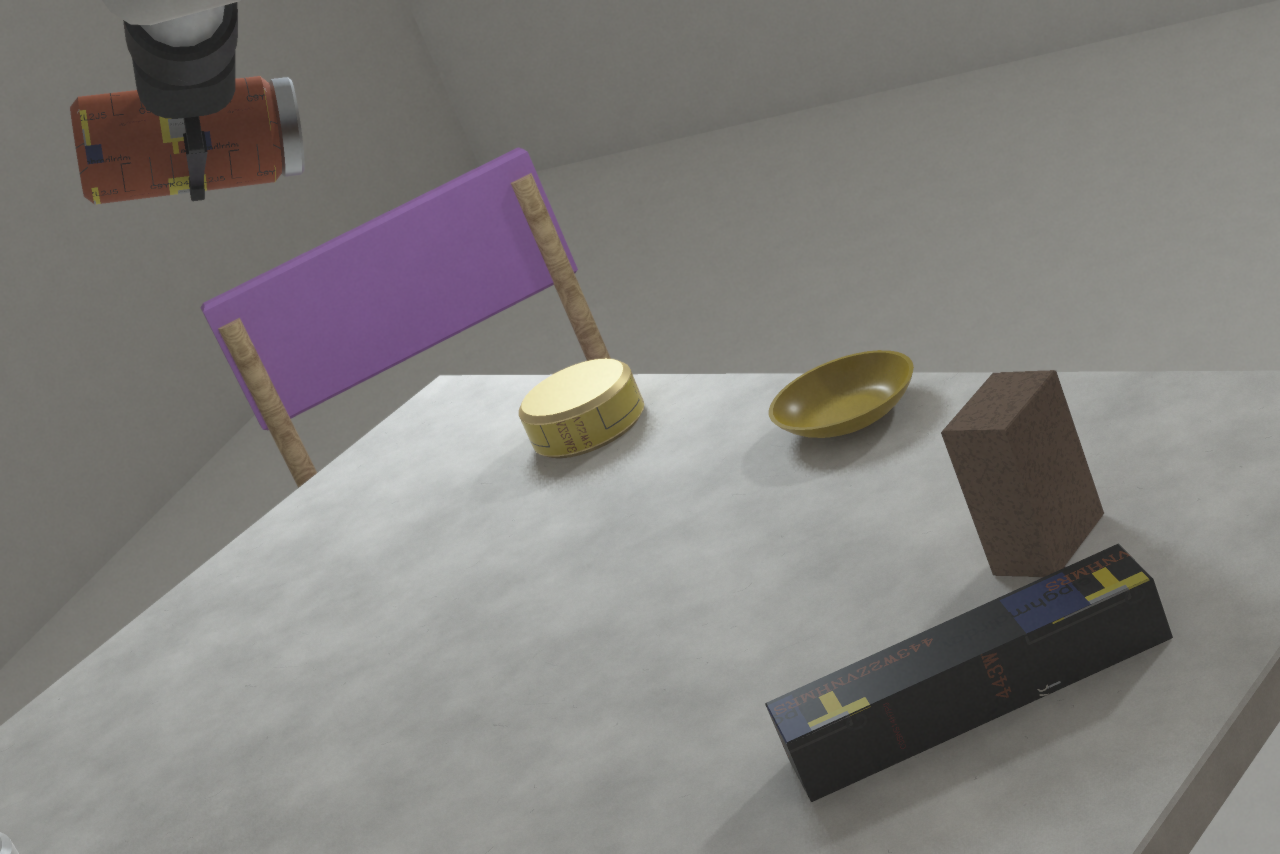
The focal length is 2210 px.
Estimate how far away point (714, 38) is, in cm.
519.6
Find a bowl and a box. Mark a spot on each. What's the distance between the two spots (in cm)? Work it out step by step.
Bowl: at (842, 394), depth ≈ 144.6 cm
Box: at (969, 670), depth ≈ 105.5 cm
Gap in the image plane ≈ 14.0 cm
Depth gap = 144.6 - 105.5 = 39.1 cm
Total distance = √(gap in the image plane² + depth gap²) = √(14.0² + 39.1²) = 41.5 cm
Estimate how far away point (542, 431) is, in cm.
152.8
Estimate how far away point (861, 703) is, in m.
1.055
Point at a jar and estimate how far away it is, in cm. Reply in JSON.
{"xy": [155, 146], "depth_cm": 142.9}
